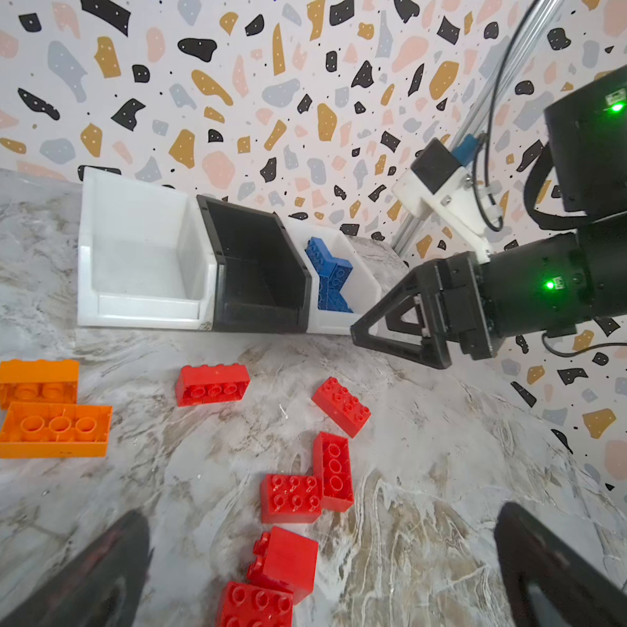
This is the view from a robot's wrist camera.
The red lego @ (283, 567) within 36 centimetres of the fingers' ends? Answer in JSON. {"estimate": true}
